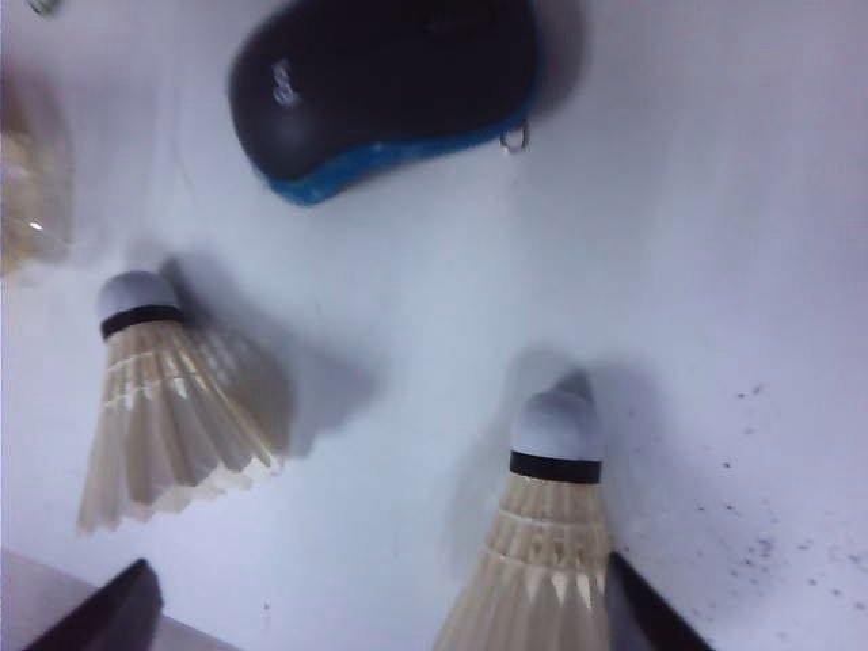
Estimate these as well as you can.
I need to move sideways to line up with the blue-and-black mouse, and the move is 2 cm left.
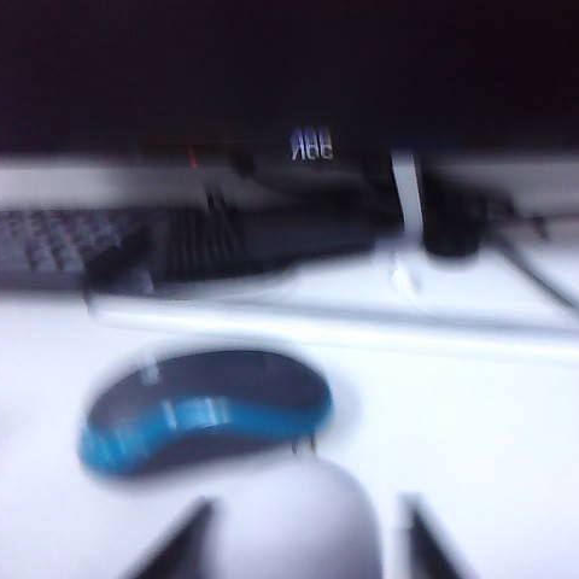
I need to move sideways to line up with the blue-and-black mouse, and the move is 6 cm left.
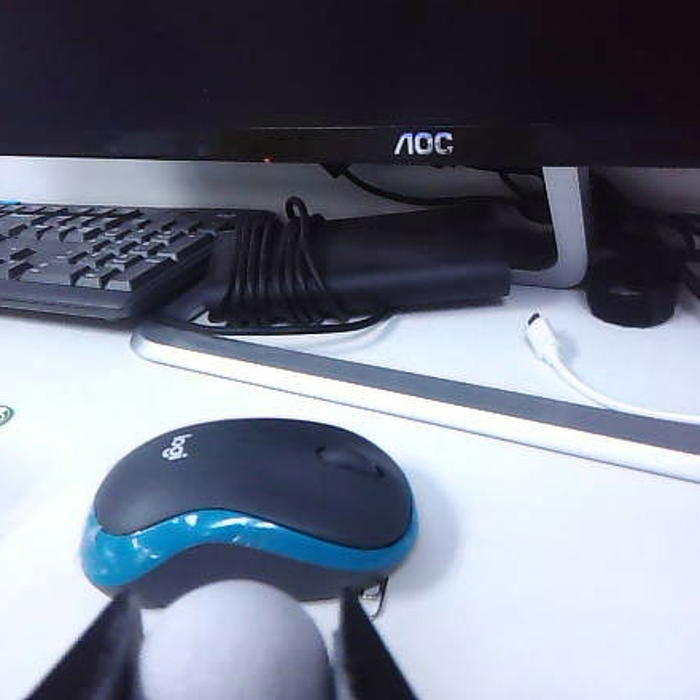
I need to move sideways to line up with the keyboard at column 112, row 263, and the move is 10 cm left.
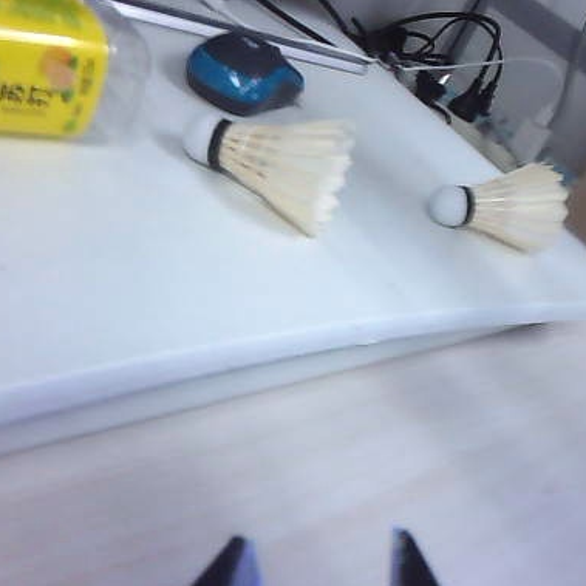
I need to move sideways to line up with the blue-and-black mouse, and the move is 9 cm left.
